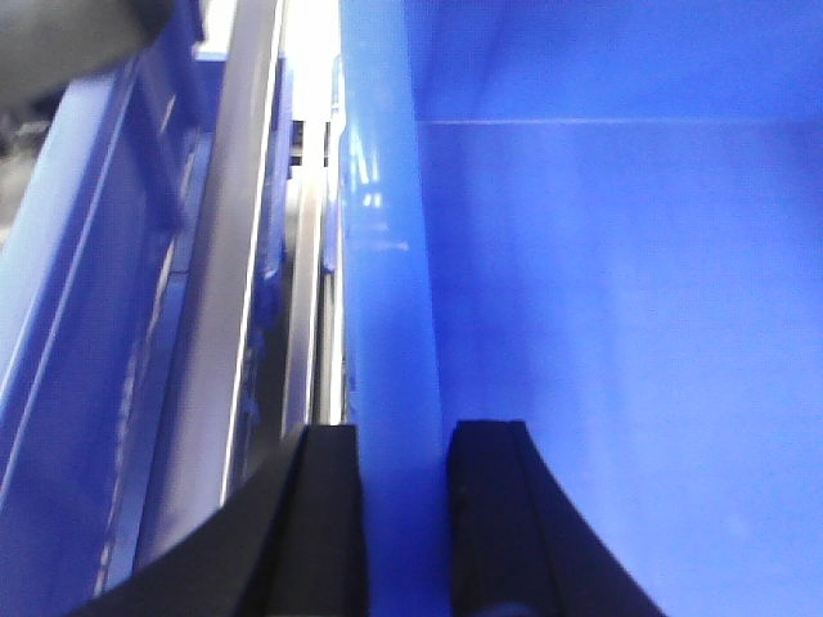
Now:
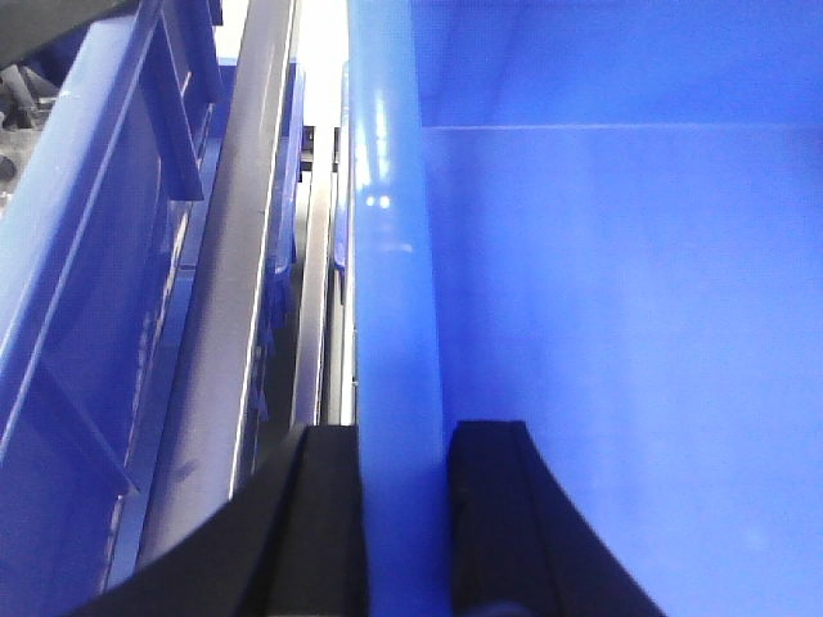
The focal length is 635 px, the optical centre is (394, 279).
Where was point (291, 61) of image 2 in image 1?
[278, 57]
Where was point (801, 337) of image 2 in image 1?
[787, 349]
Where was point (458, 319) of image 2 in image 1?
[447, 333]
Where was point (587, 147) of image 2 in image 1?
[578, 155]
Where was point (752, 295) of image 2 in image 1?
[740, 307]
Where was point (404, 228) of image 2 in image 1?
moved
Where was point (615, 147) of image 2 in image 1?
[607, 155]
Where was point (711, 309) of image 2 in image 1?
[699, 322]
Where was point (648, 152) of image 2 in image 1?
[640, 160]
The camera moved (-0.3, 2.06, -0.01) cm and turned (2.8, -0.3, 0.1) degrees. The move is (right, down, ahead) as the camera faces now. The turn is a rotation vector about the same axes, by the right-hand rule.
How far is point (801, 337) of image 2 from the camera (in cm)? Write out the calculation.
Same point in image 1: (787, 349)
Lens distortion: small
Without the rotation = (787, 349) rotated by (-2.8, 0.3, -0.1) degrees = (794, 380)
Disparity in y = 380 − 337 = 43 px
Pixels from centre = 380 − 279 = 101 px
Depth = (focal length × move down − pixels from centre × move ahead) ÷ disparity = (635 × 2.06 − 101 × (-0.01)) ÷ 43 = (1308.1 − (-1.01)) ÷ 43 = 1309.11 ÷ 43 = 30.4 cm
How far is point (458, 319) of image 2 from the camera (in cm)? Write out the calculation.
Same point in image 1: (447, 333)
Lens distortion: small
Without the rotation = (447, 333) rotated by (-2.8, 0.3, -0.1) degrees = (451, 364)
Disparity in y = 364 − 319 = 45 px
Pixels from centre = 364 − 279 = 85 px
Depth = (focal length × move down − pixels from centre × move ahead) ÷ disparity = (635 × 2.06 − 85 × (-0.01)) ÷ 45 = (1308.1 − (-0.85)) ÷ 45 = 1308.95 ÷ 45 = 29.1 cm
